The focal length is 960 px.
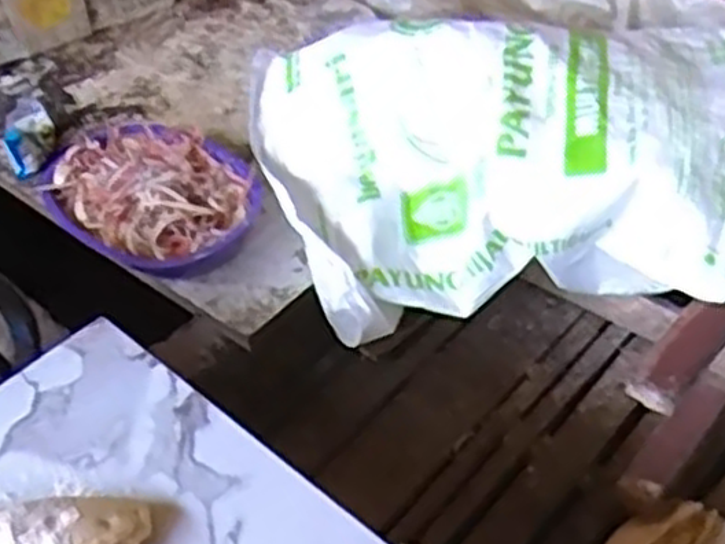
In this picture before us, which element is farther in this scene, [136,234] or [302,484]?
[136,234]

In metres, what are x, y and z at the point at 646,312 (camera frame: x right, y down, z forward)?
(0.335, 0.048, 1.121)

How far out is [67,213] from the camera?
1.214 m

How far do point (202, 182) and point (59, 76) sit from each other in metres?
0.457

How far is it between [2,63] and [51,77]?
0.089m

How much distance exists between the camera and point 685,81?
3.543 feet

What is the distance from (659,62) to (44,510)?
833mm

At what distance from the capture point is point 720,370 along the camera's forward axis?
108.7cm

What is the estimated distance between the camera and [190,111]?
144.7 centimetres

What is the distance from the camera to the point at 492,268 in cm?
106.5

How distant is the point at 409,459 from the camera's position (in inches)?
45.87

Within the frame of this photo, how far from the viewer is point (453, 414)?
121.0cm

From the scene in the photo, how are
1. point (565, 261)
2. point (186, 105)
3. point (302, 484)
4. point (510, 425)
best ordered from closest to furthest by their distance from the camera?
1. point (302, 484)
2. point (565, 261)
3. point (510, 425)
4. point (186, 105)

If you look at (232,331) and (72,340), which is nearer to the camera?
(72,340)

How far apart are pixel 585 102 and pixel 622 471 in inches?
16.35

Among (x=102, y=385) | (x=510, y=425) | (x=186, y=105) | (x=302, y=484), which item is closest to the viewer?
(x=302, y=484)

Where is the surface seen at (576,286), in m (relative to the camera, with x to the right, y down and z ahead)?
(0.250, 0.017, 1.114)

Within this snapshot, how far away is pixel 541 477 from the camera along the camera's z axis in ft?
3.743

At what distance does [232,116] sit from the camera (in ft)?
4.588

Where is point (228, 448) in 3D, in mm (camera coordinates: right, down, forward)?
(-105, 138, 745)

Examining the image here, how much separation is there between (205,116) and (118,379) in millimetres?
688

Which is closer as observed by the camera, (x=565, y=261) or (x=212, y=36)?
(x=565, y=261)

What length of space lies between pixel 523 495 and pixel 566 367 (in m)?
0.209
